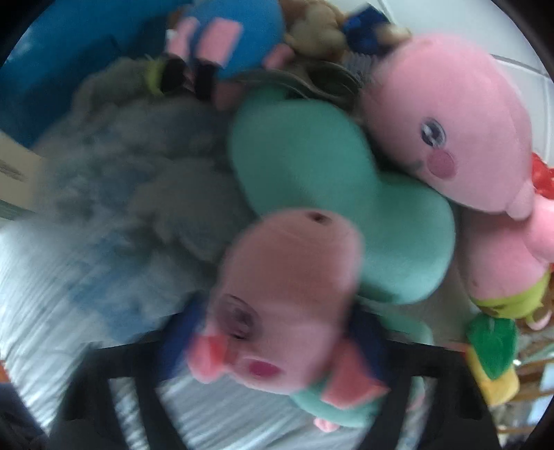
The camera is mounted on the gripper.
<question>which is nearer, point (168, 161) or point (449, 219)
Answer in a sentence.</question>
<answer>Point (449, 219) is closest.</answer>
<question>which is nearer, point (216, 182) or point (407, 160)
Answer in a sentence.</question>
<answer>Point (407, 160) is closest.</answer>
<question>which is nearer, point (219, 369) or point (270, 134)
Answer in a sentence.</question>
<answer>Point (219, 369) is closest.</answer>
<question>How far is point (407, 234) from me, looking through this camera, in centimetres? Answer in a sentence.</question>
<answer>I'd estimate 11.1 centimeters.</answer>
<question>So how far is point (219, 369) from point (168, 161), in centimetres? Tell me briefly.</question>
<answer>Around 20.7 centimeters, point to point.</answer>
